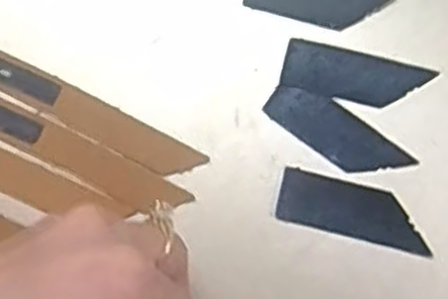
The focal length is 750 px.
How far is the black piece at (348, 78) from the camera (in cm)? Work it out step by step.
Edge pixels: (287, 48), (431, 80)
True span ≈ 6.5 cm
Apparent span = √((431 - 287)² + (80 - 48)²) = 148 px
Depth = focal length · true span / apparent span = 750 · 6.5 / 148 = 32.9 cm
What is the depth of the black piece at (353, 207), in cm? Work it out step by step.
Edge pixels: (275, 206), (428, 246)
True span ≈ 6.7 cm
Apparent span = √((428 - 275)² + (246 - 206)²) = 158 px
Depth = focal length · true span / apparent span = 750 · 6.7 / 158 = 31.8 cm
